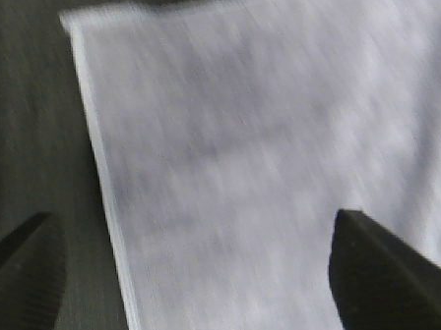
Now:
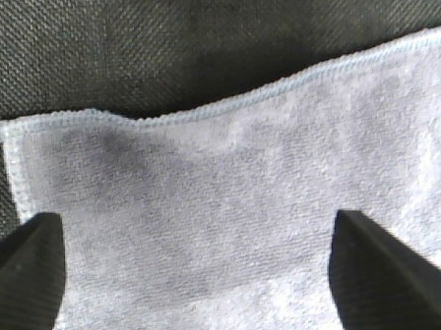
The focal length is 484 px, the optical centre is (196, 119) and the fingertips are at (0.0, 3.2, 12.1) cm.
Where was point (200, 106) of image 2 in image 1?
[207, 1]
